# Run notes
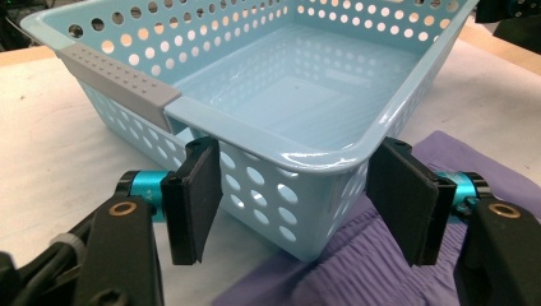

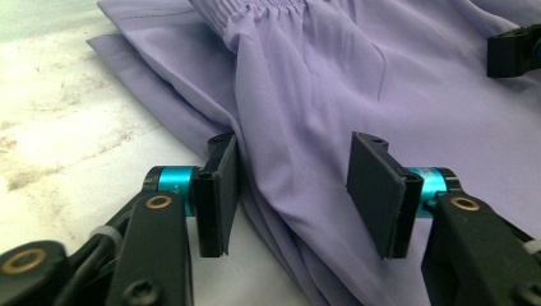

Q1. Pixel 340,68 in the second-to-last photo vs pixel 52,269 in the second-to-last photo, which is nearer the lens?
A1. pixel 52,269 in the second-to-last photo

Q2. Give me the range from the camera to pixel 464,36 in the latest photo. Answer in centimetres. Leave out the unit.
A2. 16.4

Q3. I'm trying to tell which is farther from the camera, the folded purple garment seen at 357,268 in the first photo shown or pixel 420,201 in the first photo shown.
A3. folded purple garment seen at 357,268 in the first photo shown

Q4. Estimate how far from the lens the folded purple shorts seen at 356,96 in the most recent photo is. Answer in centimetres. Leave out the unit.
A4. 11.8

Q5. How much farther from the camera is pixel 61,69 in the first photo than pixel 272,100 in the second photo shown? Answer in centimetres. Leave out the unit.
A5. 17.8

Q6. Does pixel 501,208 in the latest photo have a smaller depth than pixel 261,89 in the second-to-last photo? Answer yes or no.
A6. Yes

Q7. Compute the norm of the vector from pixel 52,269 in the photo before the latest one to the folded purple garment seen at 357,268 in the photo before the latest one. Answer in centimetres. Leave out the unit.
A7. 13.7

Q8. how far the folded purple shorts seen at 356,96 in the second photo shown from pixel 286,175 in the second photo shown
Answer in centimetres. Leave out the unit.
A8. 5.2

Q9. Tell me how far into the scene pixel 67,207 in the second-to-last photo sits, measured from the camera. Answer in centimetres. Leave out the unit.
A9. 17.1

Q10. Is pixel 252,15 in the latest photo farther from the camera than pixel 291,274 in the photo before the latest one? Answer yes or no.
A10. No

